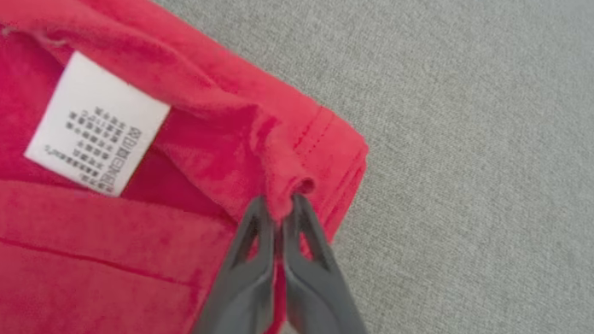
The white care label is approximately 2.8 centimeters in width.
